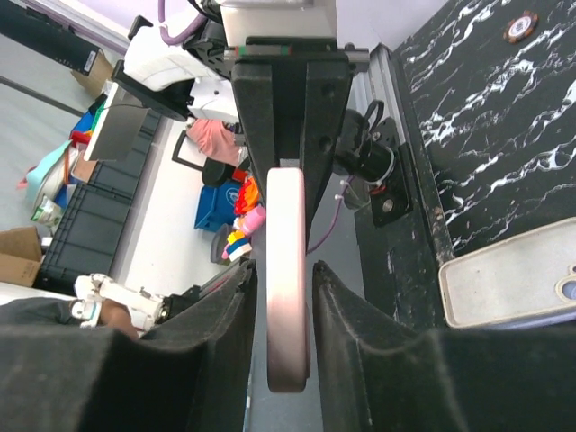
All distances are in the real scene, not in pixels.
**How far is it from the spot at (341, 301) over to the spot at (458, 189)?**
0.412 metres.

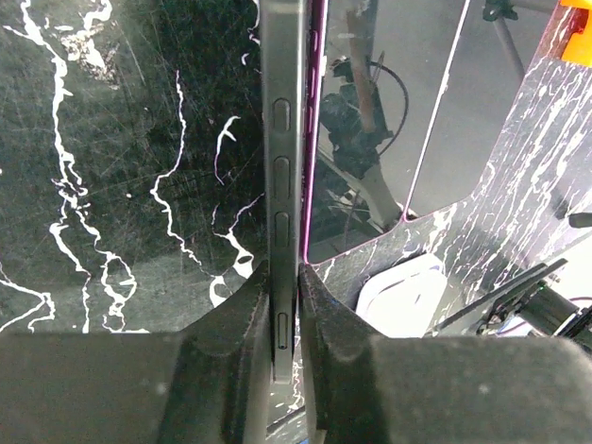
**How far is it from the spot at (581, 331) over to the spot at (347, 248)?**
0.466 metres.

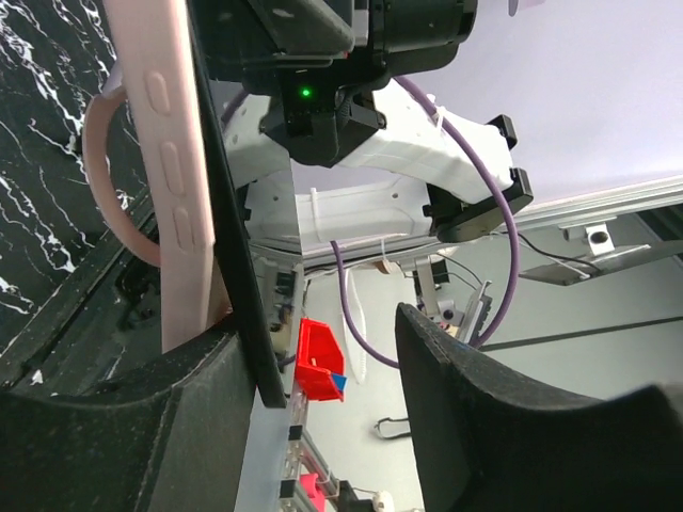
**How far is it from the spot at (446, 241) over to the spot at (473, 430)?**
0.419 metres.

